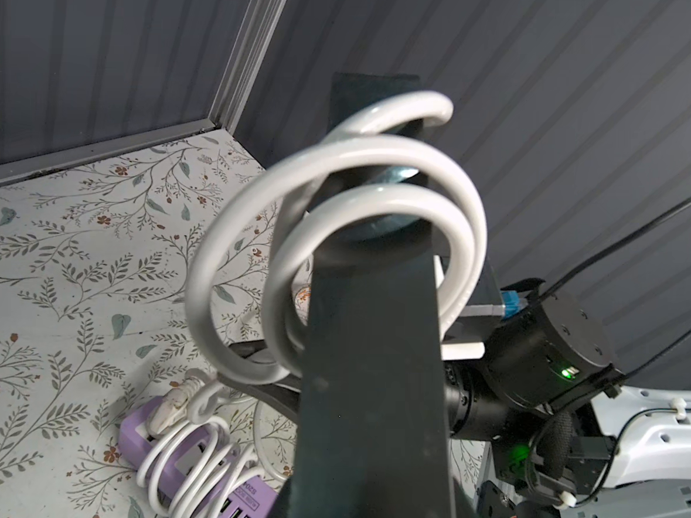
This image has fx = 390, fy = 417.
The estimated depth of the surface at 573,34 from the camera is 503 millimetres.
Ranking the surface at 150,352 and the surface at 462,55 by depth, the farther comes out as the surface at 462,55.
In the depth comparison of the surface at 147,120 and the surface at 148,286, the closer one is the surface at 148,286.
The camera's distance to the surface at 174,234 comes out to 563 millimetres.
